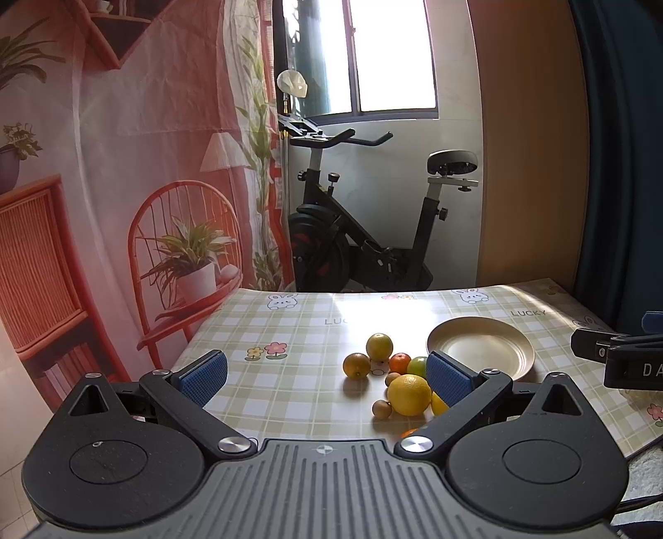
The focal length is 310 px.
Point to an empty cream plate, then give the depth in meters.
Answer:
(481, 348), 0.485 meters

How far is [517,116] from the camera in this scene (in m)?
0.604

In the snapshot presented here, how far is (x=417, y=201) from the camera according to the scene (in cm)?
145.9

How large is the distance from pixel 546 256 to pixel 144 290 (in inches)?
41.35

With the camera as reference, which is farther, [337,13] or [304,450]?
[337,13]

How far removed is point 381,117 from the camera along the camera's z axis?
1.435m

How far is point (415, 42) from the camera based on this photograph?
1206 millimetres

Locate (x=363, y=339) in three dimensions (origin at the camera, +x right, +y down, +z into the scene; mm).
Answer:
(70, 108, 561)

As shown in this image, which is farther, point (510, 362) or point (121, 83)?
point (121, 83)

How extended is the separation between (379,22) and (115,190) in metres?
1.569

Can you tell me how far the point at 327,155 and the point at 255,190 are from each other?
26.64 inches

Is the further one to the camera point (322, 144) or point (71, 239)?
point (322, 144)

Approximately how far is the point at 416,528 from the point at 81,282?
675mm

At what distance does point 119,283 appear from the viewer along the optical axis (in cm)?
58.5

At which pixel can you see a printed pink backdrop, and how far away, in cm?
(124, 187), 56.7 cm

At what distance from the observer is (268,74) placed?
3.524 ft

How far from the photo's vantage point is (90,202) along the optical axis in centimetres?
49.0

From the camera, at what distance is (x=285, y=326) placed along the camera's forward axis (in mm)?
621

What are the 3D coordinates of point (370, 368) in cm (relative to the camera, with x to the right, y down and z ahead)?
(6.9, 13.4, 45.6)
